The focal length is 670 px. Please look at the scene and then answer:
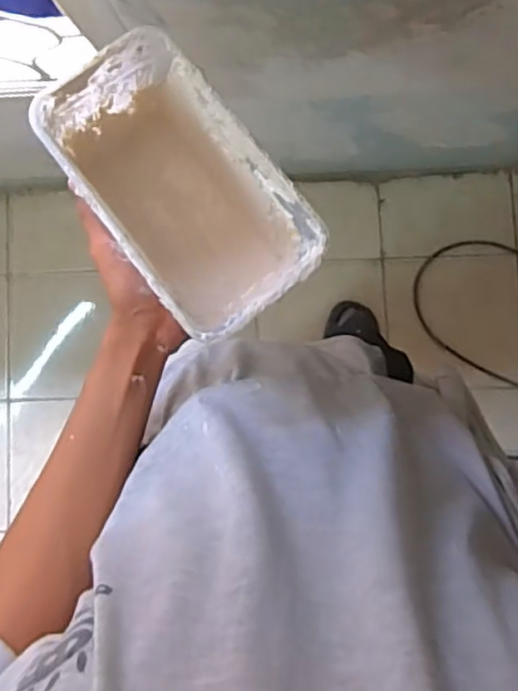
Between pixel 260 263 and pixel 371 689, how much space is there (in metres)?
0.32

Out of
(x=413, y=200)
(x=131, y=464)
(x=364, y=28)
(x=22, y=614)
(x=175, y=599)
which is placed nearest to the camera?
(x=175, y=599)

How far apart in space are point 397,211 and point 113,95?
1.26 meters

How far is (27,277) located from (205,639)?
150.5 centimetres

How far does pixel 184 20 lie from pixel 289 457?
414 mm

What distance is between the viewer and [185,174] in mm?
533

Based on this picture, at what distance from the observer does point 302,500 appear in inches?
16.24

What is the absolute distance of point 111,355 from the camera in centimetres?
52.5

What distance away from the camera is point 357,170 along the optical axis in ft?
4.94

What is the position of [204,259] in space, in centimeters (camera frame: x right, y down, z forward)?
(-4.6, -7.5, 55.0)

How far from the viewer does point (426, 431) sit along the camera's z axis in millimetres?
519

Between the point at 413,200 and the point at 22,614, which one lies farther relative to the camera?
the point at 413,200

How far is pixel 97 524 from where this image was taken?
496 mm

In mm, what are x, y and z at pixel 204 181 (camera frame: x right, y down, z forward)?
(-45, -136, 530)

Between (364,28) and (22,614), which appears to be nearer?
(22,614)

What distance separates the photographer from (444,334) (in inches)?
62.86

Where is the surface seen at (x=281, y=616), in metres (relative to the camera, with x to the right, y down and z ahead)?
(0.008, 0.105, 0.307)

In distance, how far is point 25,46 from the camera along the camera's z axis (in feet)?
2.41

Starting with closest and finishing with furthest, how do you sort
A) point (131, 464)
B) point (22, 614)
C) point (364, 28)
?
point (22, 614) → point (131, 464) → point (364, 28)

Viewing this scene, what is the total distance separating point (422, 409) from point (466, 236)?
1173mm

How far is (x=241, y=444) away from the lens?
431 millimetres

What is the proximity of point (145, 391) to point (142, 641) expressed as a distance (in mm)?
257

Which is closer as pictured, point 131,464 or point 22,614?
point 22,614
